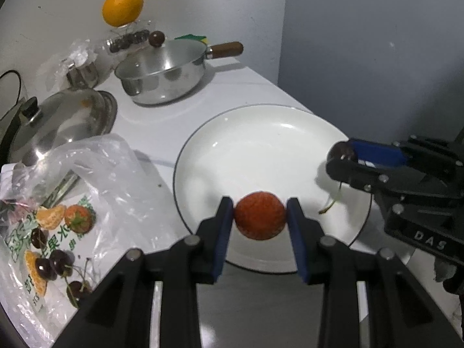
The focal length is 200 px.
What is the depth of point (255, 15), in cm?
57.5
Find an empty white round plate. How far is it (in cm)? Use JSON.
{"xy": [259, 145], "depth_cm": 22.9}
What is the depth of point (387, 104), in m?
0.322
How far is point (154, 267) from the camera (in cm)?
6.1
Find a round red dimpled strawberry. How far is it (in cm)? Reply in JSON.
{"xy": [260, 220], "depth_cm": 10.6}
